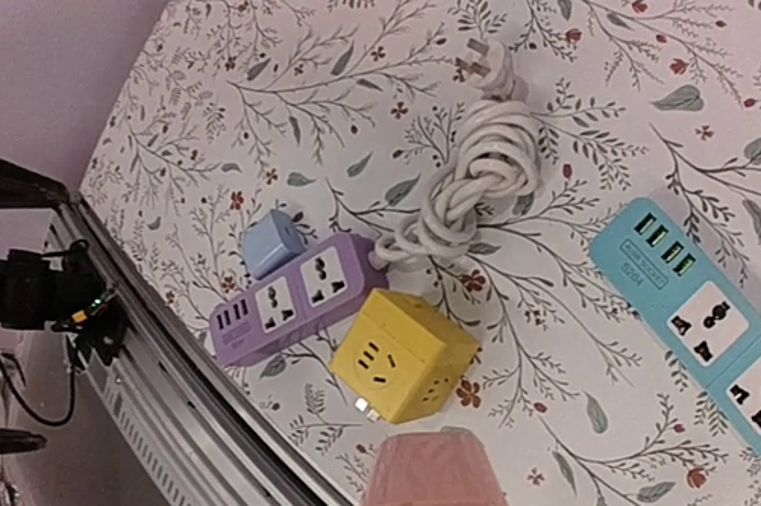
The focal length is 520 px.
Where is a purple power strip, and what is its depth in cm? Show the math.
Pixel: (325, 287)
Edge pixels: (279, 269), (311, 333)
Span in the image = √((311 - 279)² + (333 - 269)²) = 72 px
Real span ≈ 5.3 cm
Depth = focal length · real span / span in the image = 520 · 5.3 / 72 = 38.3 cm
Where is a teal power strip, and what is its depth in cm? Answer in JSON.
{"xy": [692, 306], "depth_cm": 25.0}
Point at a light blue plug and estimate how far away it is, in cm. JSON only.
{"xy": [270, 243], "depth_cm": 38.9}
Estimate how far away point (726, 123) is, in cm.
27.6
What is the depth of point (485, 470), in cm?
9.2
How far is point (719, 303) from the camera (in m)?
0.244
